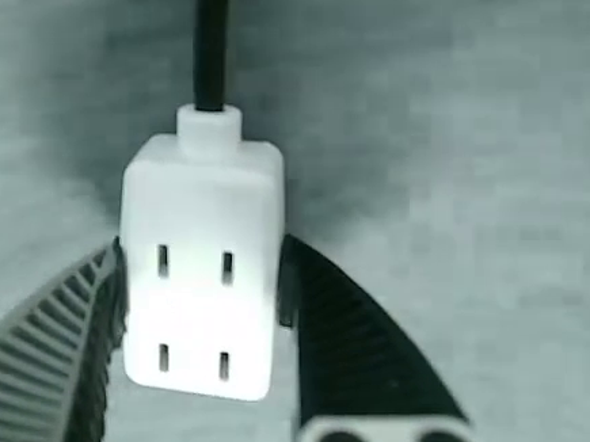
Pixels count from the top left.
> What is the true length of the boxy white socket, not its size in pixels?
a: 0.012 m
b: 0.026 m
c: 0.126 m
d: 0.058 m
d: 0.058 m
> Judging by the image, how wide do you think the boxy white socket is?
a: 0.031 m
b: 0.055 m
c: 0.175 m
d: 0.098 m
a: 0.031 m
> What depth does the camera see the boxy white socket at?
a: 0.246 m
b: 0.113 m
b: 0.113 m
